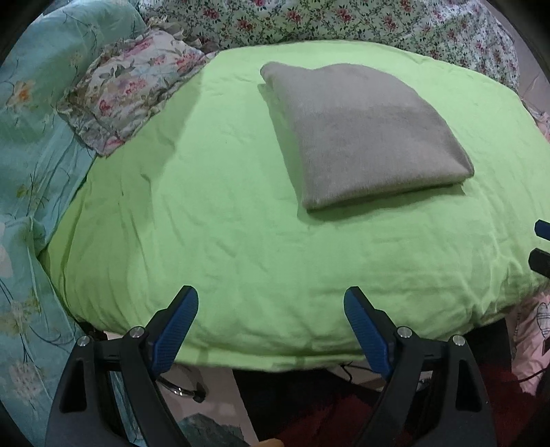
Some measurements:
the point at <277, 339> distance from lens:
18 cm
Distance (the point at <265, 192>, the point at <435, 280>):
21 cm
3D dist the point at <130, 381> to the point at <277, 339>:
15 cm
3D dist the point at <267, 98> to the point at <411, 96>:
25 cm
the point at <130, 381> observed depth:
4 cm
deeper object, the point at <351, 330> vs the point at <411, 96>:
the point at <411, 96>
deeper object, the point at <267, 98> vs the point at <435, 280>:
the point at <267, 98>
